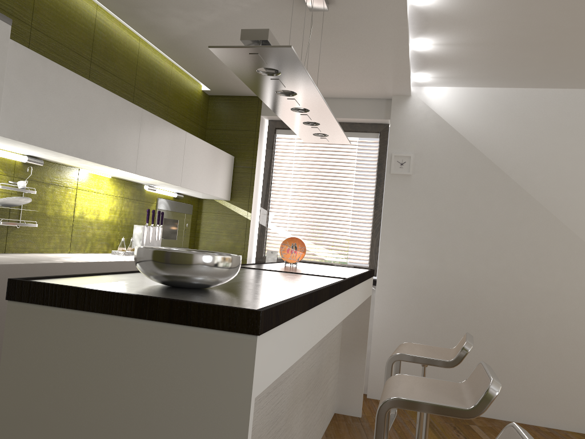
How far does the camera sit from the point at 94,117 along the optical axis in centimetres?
283

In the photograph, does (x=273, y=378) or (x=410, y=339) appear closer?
(x=273, y=378)

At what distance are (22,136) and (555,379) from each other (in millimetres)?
4117

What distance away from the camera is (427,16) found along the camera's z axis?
123 inches

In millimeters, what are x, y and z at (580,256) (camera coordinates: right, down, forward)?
(2311, 301, 4071)

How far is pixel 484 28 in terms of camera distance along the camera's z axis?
10.6ft

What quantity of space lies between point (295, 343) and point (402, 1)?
214cm

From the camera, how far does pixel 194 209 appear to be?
4.93m

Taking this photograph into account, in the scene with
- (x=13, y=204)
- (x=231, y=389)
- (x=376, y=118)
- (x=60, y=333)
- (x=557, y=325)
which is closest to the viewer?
(x=231, y=389)

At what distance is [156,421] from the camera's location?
1.14 metres

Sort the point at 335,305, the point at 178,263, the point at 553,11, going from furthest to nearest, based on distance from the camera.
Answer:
the point at 553,11 > the point at 335,305 > the point at 178,263

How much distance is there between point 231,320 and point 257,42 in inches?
47.8

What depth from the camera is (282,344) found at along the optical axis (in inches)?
51.9

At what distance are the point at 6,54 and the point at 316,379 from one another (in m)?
2.30

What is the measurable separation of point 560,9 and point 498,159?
1.55 metres

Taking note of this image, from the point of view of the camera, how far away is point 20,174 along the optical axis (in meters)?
2.78

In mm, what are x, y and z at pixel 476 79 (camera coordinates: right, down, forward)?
(1513, -1147, 4161)

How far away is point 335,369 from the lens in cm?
376

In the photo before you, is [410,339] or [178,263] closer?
[178,263]

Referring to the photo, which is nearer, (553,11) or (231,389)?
(231,389)

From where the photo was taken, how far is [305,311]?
5.08ft

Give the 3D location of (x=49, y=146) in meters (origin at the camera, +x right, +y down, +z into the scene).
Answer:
(-1.20, -0.36, 2.51)

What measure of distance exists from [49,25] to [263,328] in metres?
2.60
